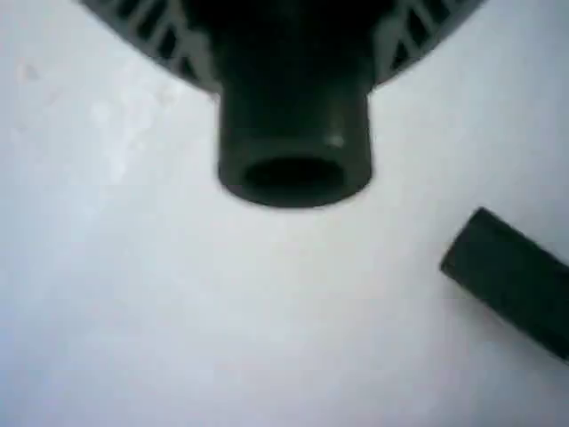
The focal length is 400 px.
whats closer to the camera the surface at (100, 217) or the black sleeve located at (294, 147)
the black sleeve located at (294, 147)
Could you figure out which of the surface at (409, 295) and the surface at (514, 17) is farther away?
the surface at (409, 295)
i need the depth for the surface at (64, 52)
Roughly is fine. Say it as you would aloud.
nine inches
Calculate the distance from the surface at (18, 388) to the black sleeve located at (294, 147). Roughly is fine. Say it as you would aloud.
twelve inches
how far is the surface at (370, 217) from the surface at (409, 295) in real life
Roughly is fine. Say it as you would aloud.
two inches
